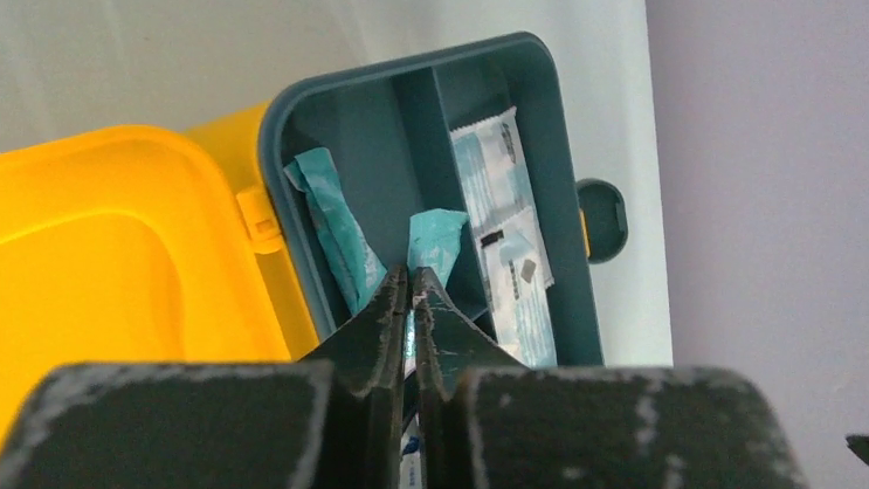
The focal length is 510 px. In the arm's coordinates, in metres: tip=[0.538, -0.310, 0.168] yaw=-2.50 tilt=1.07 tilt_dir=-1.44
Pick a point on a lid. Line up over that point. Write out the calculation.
Lid: at (87, 261)
Spot straight below the gripper: (350, 271)
Error right in the image ~ -0.072 m
Error up in the image ~ 0.006 m
Image right, in the arm's axes = (cos(yaw), sin(yaw)) = (cos(-2.50), sin(-2.50)) = (-0.801, -0.598)
Image up, in the arm's axes = (-sin(yaw), cos(yaw)) = (0.598, -0.801)
Move = error right * image right + error up * image up = -0.072 * (-0.801, -0.598) + 0.006 * (0.598, -0.801) = (0.061, 0.038) m
Target = tip + move = (0.538, -0.310) + (0.061, 0.038) = (0.599, -0.272) m
Distance to move = sqrt(0.061**2 + 0.038**2) = 0.072 m
Lined up before moving (within 0.02 m)? 0.072 >= 0.02, so no
